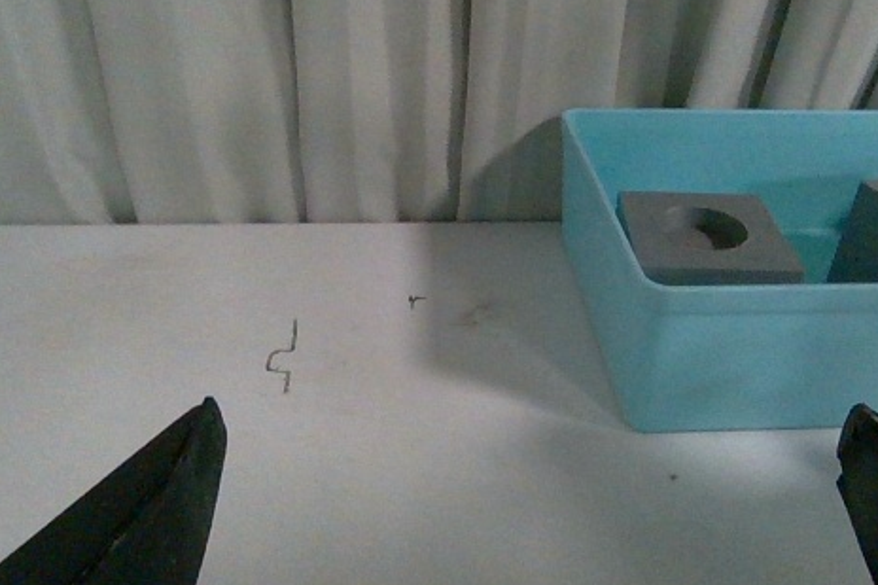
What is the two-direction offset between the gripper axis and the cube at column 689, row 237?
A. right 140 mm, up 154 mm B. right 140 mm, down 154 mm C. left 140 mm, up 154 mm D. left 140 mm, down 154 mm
B. right 140 mm, down 154 mm
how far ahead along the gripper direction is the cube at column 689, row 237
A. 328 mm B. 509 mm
A. 328 mm
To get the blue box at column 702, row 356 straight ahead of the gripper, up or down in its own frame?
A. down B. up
A. down
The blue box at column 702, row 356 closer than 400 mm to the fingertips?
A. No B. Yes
B. Yes
